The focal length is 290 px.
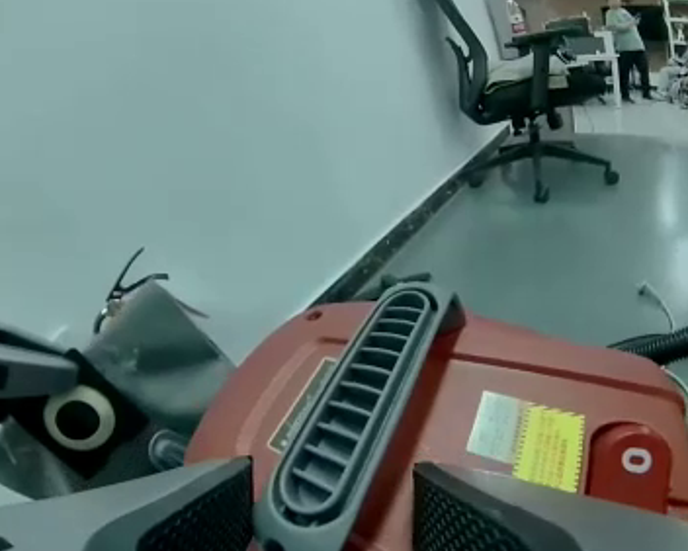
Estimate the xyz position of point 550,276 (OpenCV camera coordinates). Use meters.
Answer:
(0.590, -0.011, 0.762)

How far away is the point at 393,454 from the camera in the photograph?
107 mm

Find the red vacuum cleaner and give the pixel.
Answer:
[620,374]

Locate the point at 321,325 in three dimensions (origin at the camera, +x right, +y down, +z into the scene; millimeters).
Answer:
(-15, 33, 190)

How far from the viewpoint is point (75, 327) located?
1.387ft

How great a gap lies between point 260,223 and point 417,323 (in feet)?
2.148

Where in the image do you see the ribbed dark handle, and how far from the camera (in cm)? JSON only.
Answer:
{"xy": [356, 403], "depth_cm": 9.3}

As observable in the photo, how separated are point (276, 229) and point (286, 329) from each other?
0.580 metres

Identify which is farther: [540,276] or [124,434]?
[540,276]

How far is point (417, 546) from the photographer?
0.280ft

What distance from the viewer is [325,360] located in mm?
164

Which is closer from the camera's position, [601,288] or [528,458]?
[528,458]

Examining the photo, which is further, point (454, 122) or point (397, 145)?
point (454, 122)

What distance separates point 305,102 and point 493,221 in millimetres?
800

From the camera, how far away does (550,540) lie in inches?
1.56

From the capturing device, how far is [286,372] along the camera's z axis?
0.542 feet

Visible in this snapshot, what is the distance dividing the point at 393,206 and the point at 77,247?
3.119 ft

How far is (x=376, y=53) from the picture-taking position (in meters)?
0.921

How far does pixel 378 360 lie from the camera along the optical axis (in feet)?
0.349
